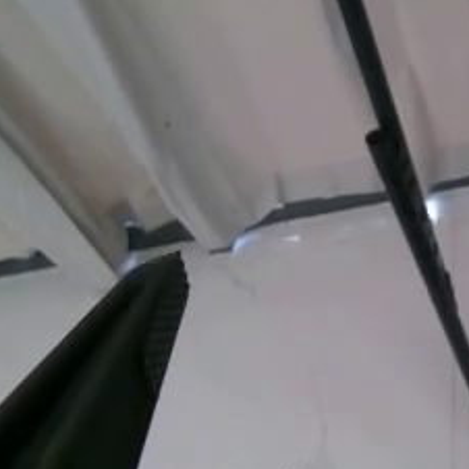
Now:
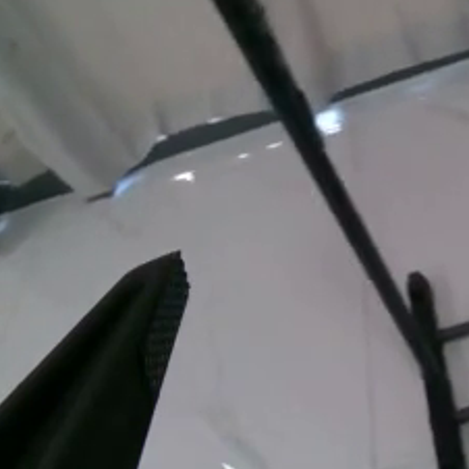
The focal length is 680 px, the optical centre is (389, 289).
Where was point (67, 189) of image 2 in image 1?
[190, 238]
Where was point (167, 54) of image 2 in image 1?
[296, 141]
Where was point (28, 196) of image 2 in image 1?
[156, 239]
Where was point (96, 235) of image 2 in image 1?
[217, 287]
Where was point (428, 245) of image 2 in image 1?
out of view
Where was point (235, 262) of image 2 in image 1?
[340, 334]
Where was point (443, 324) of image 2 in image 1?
out of view
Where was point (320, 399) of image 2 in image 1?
out of view
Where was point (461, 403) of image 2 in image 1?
out of view
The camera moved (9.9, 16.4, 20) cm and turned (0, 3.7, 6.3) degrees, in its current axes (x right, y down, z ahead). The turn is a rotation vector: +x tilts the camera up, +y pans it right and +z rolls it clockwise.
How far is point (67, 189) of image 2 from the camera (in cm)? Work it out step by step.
In image 1: (190, 238)
Lens distortion: small
With the camera's turn undone = (190, 238) rotated by (0, -3.7, -6.3) degrees = (137, 262)
Disparity in y = 262 - 189 = 73 px
Pixels from centre = 262 - 289 = -27 px
Depth = (focal length * move down - pixels from centre * move ahead) / disparity = (680 * 16.4 - (-27) * 20) / 73 = (11152 - (-540)) / 73 = 11692 / 73 = 160.2 cm
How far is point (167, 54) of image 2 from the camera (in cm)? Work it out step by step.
In image 1: (296, 141)
Lens distortion: small
With the camera's turn undone = (296, 141) rotated by (0, -3.7, -6.3) degrees = (235, 153)
Disparity in y = 153 - 54 = 99 px
Pixels from centre = 153 - 289 = -136 px
Depth = (focal length * move down - pixels from centre * move ahead) / disparity = (680 * 16.4 - (-136) * 20) / 99 = (11152 - (-2720)) / 99 = 13872 / 99 = 140.1 cm
